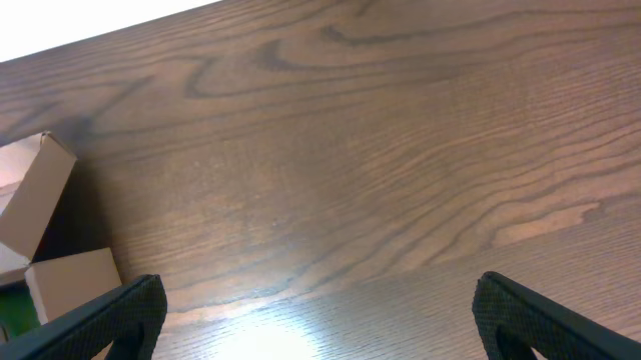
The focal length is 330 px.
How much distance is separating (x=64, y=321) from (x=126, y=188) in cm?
33.9

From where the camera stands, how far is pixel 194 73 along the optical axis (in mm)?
366

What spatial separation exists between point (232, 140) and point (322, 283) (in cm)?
18.4

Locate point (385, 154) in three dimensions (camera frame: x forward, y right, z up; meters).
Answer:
(0.355, 0.074, 0.026)

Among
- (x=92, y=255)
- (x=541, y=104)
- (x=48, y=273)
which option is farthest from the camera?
(x=541, y=104)

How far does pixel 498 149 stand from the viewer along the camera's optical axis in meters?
0.352

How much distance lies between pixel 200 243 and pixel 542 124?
396mm

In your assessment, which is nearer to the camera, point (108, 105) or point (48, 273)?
point (48, 273)

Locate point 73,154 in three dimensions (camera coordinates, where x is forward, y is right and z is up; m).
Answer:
(0.365, -0.277, 0.027)

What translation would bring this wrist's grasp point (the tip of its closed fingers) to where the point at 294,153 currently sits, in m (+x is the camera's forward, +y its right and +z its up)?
(0.263, -0.025, 0.063)

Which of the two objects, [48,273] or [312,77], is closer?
[48,273]

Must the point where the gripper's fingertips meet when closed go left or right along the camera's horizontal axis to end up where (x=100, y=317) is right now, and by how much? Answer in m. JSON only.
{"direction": "left", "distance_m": 0.047}

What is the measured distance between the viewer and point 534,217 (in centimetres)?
34.7

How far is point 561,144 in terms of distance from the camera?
1.149ft

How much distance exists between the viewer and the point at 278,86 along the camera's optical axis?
0.363 metres

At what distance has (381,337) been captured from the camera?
1.129ft

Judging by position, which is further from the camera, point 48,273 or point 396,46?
point 396,46

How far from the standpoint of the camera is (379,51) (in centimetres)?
36.2

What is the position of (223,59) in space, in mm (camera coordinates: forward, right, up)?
(366, -106, 135)

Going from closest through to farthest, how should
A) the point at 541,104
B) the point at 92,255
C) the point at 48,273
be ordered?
the point at 48,273
the point at 92,255
the point at 541,104

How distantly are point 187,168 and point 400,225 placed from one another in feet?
0.792

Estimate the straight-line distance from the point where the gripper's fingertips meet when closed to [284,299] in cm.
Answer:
27.4

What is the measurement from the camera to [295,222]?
35.4 centimetres

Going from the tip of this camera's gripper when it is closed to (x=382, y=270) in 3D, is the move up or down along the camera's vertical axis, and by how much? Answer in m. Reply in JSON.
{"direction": "down", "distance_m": 0.064}

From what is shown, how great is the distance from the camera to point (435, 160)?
1.159ft

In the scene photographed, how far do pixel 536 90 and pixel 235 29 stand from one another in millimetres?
342

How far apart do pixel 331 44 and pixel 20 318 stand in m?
0.433
